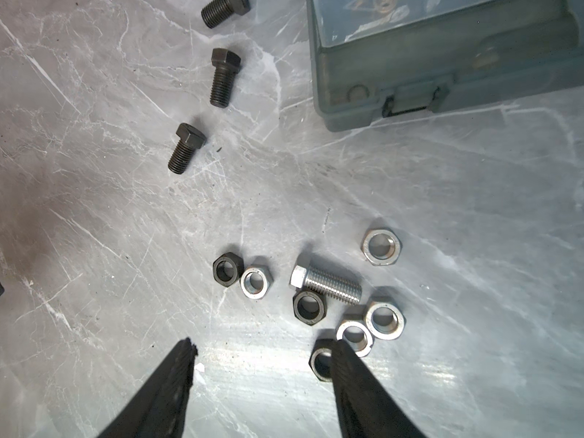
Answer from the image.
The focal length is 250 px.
The estimated depth of the black nut at x=321, y=360 from the camera is 18.8 centimeters.
The estimated distance from the black nut at x=321, y=360 to the nuts at x=385, y=321 is 5.4 centimeters.
In terms of distance to the camera, between the surface at x=69, y=348 and the nuts at x=385, y=321 the larger belongs to the surface at x=69, y=348.
The 3D distance between the surface at x=69, y=348 and the surface at x=73, y=183 comes to 17.7 centimeters.
Between the surface at x=479, y=365 and the surface at x=260, y=81, the one closer to the camera is the surface at x=479, y=365.
